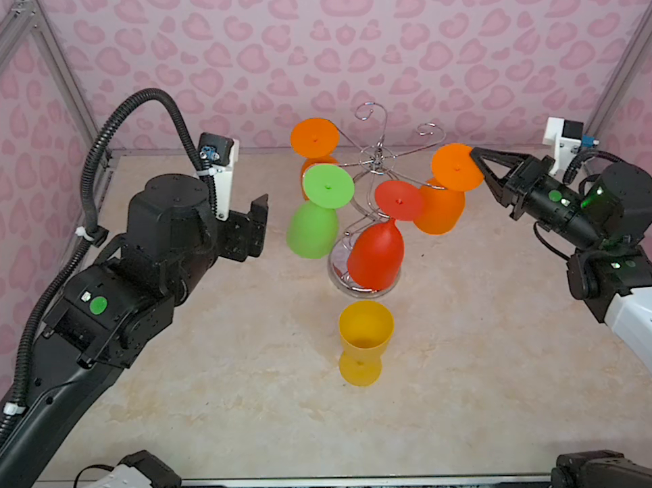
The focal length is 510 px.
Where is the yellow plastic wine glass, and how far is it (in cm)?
(365, 333), 85.0 cm
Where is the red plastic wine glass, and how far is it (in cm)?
(374, 258), 77.1 cm
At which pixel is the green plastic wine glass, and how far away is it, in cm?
(311, 225), 79.4 cm
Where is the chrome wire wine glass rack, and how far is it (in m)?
(376, 166), 0.774 m
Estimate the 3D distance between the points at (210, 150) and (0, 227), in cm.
59.9
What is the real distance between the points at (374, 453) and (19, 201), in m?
0.782
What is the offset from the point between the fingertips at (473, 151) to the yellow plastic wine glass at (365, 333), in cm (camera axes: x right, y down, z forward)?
-14.1, 29.5, 13.2
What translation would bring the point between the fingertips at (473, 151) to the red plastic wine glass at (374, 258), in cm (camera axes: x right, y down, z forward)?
-13.5, 15.9, 5.3
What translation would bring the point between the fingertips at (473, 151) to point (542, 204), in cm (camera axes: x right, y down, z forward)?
6.6, 7.4, -7.1
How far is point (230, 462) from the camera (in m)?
0.801
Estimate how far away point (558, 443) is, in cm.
81.7
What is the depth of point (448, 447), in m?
0.810
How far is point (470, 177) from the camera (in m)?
0.702
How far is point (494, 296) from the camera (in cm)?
98.1
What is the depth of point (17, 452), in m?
0.388
